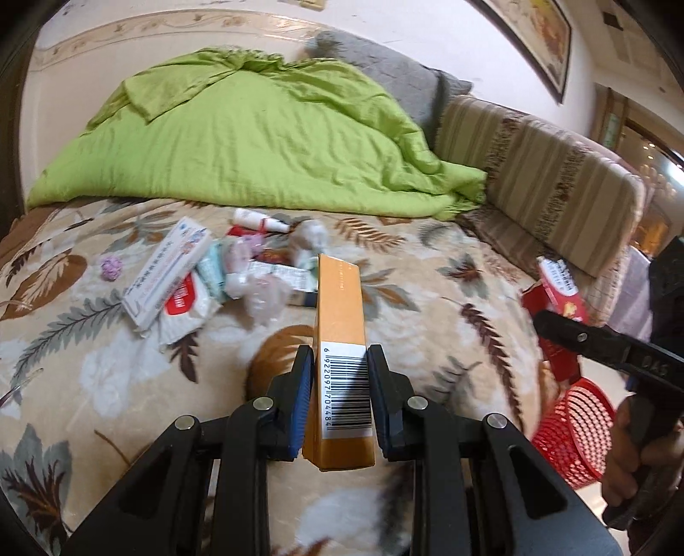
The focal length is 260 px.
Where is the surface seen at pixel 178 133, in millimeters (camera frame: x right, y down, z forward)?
(-340, -317, 404)

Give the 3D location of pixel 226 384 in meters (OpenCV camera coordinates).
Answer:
(-0.096, 0.084, 0.196)

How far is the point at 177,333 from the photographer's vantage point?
0.673 ft

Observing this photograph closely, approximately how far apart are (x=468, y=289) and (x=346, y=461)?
1.424 feet

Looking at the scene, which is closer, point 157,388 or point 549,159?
point 157,388

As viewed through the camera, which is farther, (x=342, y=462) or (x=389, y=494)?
(x=389, y=494)

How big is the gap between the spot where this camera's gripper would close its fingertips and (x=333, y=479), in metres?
0.112

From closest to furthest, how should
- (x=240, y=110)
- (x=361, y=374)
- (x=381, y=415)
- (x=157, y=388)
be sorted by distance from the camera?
1. (x=381, y=415)
2. (x=361, y=374)
3. (x=157, y=388)
4. (x=240, y=110)

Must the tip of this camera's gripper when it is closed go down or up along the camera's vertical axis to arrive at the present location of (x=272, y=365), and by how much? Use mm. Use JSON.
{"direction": "down", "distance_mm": 39}

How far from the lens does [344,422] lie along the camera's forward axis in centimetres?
9.7

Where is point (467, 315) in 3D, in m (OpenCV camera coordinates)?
(0.198, 0.047, 0.377)

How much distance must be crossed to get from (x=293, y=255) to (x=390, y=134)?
619 mm

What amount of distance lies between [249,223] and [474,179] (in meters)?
0.674

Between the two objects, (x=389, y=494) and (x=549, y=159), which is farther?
(x=549, y=159)

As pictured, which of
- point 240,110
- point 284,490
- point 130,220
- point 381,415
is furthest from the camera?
point 240,110

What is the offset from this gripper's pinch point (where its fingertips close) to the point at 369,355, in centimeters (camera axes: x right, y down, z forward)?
(1.3, -0.4, -1.7)

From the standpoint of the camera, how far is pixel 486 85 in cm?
95.9

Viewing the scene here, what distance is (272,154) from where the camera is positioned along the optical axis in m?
0.535

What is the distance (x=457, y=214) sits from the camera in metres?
0.767

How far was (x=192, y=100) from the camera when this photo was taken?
0.419 metres

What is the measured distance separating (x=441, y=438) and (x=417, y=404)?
17 millimetres

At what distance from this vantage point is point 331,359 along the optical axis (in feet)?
0.357

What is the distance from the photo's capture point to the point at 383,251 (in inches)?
19.02

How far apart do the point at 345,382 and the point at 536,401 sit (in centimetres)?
33.5

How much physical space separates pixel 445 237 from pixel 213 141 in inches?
23.67

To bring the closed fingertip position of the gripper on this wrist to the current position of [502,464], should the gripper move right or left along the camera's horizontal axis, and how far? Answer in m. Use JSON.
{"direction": "right", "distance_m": 0.042}

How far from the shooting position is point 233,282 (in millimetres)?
241
